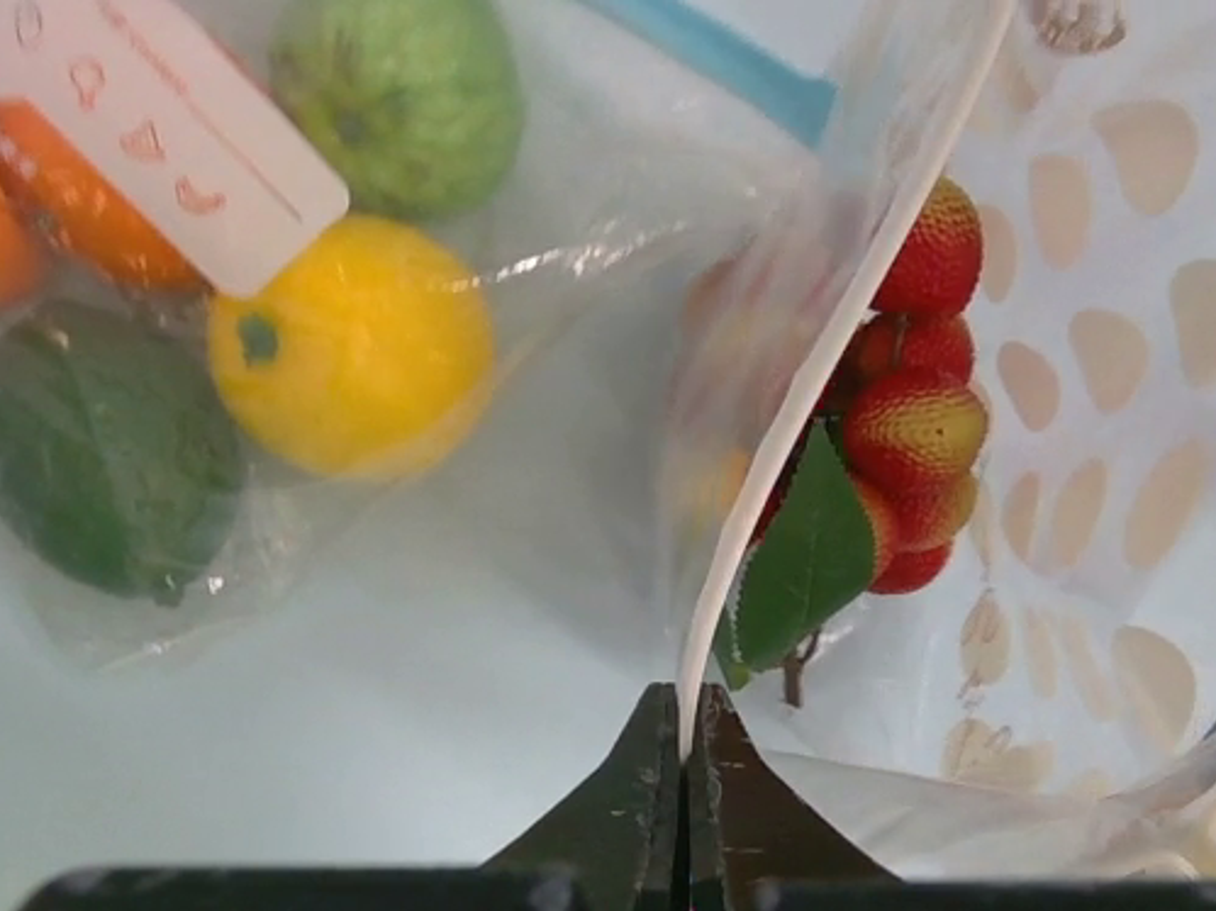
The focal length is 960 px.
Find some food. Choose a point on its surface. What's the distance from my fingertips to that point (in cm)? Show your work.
Where the fingertips would meet: pixel (678, 685), depth ≈ 14.9 cm
Food: pixel (106, 439), depth ≈ 25.0 cm
Ahead = object depth - fingertip depth = 25.0 - 14.9 = 10.1 cm
Right of the fingertips ≈ -15.1 cm
Down from the fingertips ≈ -5.1 cm
Total distance = √(ahead² + right² + down²) = √(10.1² + (-15.1)² + (-5.1)²) = 18.9 cm
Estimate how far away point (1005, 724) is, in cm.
38.9
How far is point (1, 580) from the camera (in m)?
0.30
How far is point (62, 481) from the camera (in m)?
0.25
